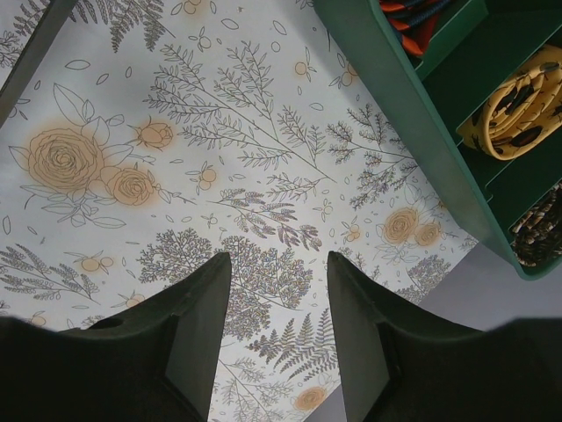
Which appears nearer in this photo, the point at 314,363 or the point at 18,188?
the point at 18,188

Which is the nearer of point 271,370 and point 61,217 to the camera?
point 61,217

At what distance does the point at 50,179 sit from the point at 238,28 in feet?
0.490

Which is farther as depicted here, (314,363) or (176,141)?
(314,363)

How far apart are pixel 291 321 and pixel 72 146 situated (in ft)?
0.786

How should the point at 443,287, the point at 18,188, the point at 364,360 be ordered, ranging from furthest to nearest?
1. the point at 443,287
2. the point at 18,188
3. the point at 364,360

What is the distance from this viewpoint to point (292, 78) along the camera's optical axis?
0.235 m

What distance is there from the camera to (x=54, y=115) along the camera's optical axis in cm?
19.8

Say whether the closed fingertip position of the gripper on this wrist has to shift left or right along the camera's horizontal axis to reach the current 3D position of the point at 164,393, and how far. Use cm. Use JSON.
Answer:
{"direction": "left", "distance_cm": 2.2}

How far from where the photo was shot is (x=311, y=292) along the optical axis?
0.331m

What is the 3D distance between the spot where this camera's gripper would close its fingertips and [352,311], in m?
0.060

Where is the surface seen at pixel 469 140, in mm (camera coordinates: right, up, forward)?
(134, 53, 243)

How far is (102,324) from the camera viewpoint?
0.072 m

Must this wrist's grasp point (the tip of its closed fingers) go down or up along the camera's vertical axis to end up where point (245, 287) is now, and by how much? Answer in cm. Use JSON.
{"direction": "down", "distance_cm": 4.4}

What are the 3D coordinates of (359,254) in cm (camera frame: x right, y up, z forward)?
(7.5, -3.8, 33.1)

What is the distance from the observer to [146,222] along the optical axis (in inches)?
9.68

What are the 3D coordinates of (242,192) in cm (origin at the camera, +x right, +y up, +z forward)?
(-2.9, 1.7, 26.0)

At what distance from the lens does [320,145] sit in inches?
10.42

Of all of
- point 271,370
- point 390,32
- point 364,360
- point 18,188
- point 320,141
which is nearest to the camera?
point 364,360

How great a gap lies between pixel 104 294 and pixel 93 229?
0.055 meters

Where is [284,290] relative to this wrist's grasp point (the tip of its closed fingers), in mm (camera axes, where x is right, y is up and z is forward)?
(5, -51, 170)

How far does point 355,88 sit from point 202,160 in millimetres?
123

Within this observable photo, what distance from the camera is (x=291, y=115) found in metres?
0.246

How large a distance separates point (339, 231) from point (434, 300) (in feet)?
0.596

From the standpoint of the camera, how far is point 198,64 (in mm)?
212

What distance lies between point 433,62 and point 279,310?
0.247m

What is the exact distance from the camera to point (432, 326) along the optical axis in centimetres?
7.0
